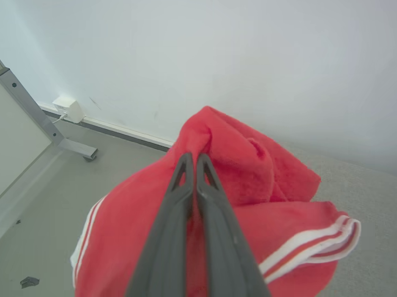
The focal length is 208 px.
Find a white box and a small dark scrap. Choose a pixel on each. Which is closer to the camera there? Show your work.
White box: at (68, 109), depth ≈ 81.3 cm
Small dark scrap: at (29, 281), depth ≈ 56.4 cm
Comparison: 56.4 < 81.3
Closer to the camera: small dark scrap
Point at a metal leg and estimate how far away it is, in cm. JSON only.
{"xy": [38, 110], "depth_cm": 69.9}
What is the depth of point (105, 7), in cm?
47.0
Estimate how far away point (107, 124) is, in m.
0.843
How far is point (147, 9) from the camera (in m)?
0.432
